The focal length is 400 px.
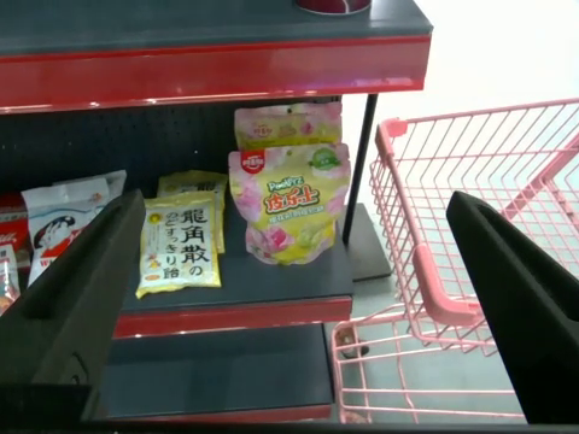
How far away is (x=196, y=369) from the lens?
92.5 cm

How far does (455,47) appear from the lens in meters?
1.893

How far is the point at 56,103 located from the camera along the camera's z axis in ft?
0.905

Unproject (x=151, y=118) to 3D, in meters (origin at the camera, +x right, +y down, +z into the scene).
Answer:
(-0.242, -0.171, 0.677)

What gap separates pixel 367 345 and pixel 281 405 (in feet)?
0.850

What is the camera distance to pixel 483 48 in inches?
73.78

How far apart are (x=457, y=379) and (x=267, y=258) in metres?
0.699

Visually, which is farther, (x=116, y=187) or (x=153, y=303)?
(x=116, y=187)

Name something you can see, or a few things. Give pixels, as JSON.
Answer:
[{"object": "pink wire cart", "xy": [415, 217]}]

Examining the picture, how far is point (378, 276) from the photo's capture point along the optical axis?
1165mm

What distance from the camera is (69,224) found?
62.6 cm

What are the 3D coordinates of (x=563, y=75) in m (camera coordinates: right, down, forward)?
(1.157, -0.601, 1.756)

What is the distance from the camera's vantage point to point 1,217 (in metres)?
0.657

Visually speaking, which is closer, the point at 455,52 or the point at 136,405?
the point at 136,405

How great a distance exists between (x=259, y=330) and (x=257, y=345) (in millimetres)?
38

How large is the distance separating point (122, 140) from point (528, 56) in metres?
1.907

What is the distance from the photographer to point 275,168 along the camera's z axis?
545mm

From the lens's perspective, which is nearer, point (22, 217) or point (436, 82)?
point (22, 217)
